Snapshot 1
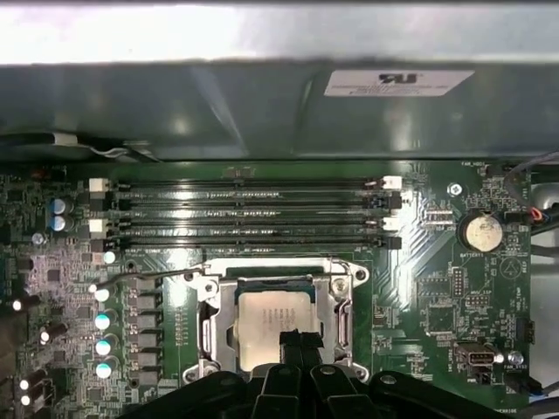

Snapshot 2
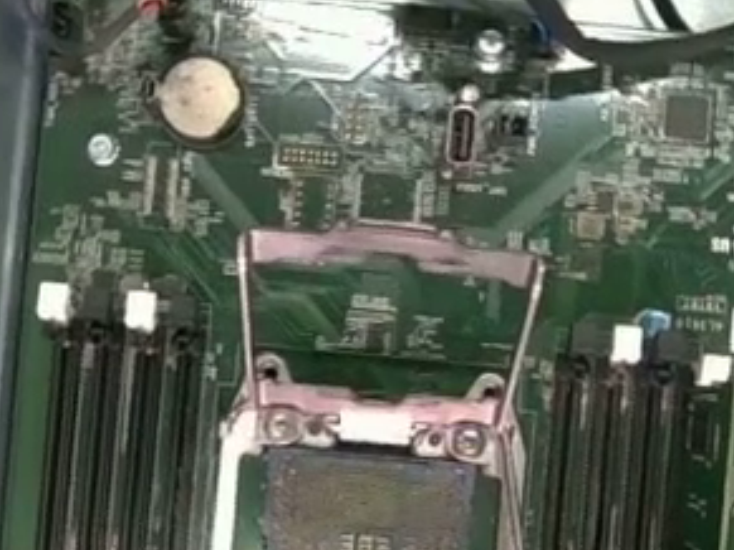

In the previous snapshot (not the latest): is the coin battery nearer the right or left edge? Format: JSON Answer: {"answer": "right"}
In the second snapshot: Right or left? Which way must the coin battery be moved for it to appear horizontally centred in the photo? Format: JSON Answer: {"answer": "right"}
